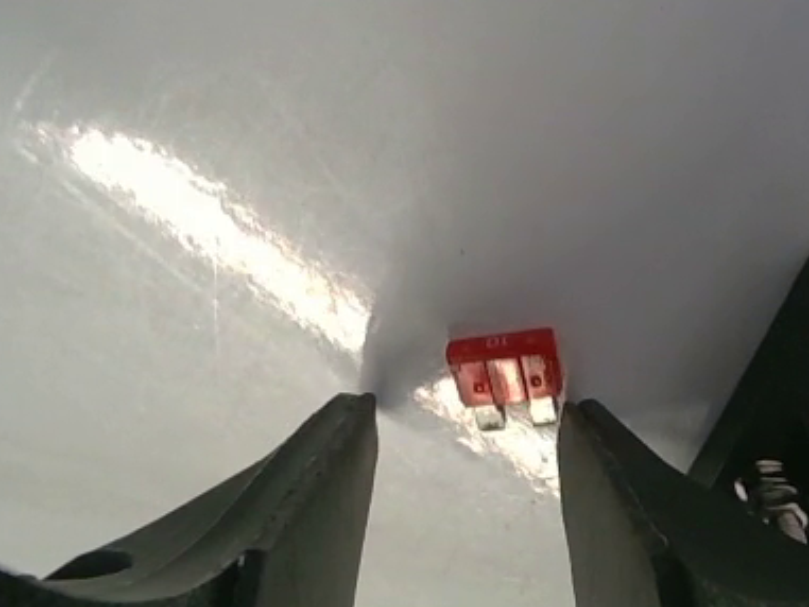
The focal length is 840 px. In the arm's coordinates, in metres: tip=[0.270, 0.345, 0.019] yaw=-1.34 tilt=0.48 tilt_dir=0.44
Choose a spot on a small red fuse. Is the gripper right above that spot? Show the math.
Small red fuse: at (506, 370)
Going straight down, the gripper lands at: (454, 400)
Error right in the picture ≈ 0.010 m
Error up in the picture ≈ 0.010 m
Picture right, in the arm's axes = (cos(yaw), sin(yaw)) = (cos(-1.34), sin(-1.34)) = (0.229, -0.973)
Picture up, in the arm's axes = (-sin(yaw), cos(yaw)) = (0.973, 0.229)
Move = error right · picture right + error up · picture up = 0.010 · (0.229, -0.973) + 0.010 · (0.973, 0.229) = (0.012, -0.007) m
Target = tip + move = (0.270, 0.345) + (0.012, -0.007) = (0.282, 0.338) m
Length of the move = √(0.012² + (-0.007)²) = 0.014 m
Lined up (within 0.02 m)? 0.014 < 0.02, so yes
